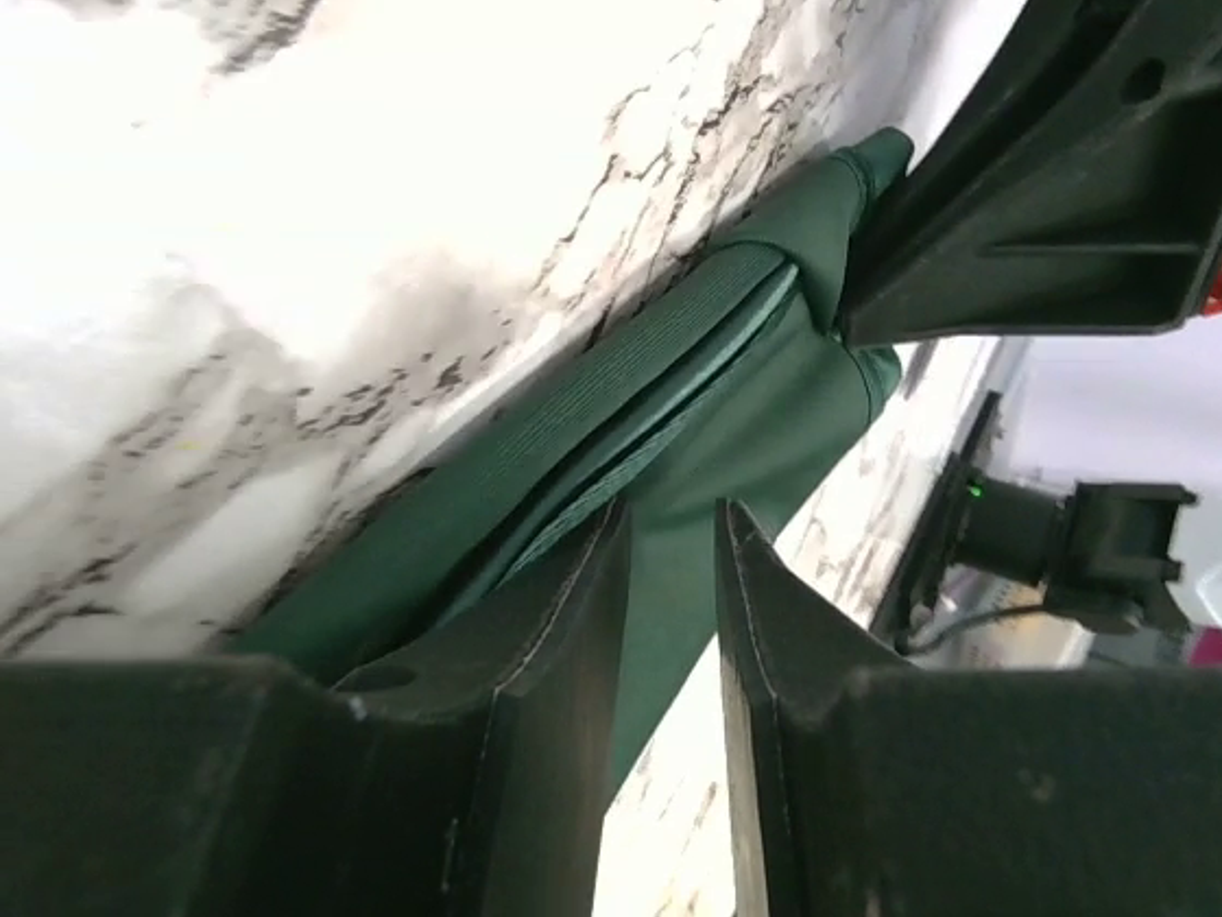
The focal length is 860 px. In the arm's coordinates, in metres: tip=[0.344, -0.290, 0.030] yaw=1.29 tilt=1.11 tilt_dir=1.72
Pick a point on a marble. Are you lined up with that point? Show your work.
Marble: at (356, 140)
Spot straight below the gripper: (632, 503)
Gap right in the image ≈ -0.041 m
Gap up in the image ≈ 0.070 m
Image right, in the arm's axes = (cos(yaw), sin(yaw)) = (cos(1.29), sin(1.29)) = (0.277, 0.961)
Image up, in the arm's axes = (-sin(yaw), cos(yaw)) = (-0.961, 0.277)
Move = gap right * image right + gap up * image up = -0.041 * (0.277, 0.961) + 0.070 * (-0.961, 0.277) = (-0.079, -0.020) m
Goal = tip + move = (0.344, -0.290) + (-0.079, -0.020) = (0.265, -0.310) m
Length of the move = sqrt((-0.079)^2 + (-0.020)^2) = 0.081 m
Lined up (within 0.02 m)? 0.081 >= 0.02, so no
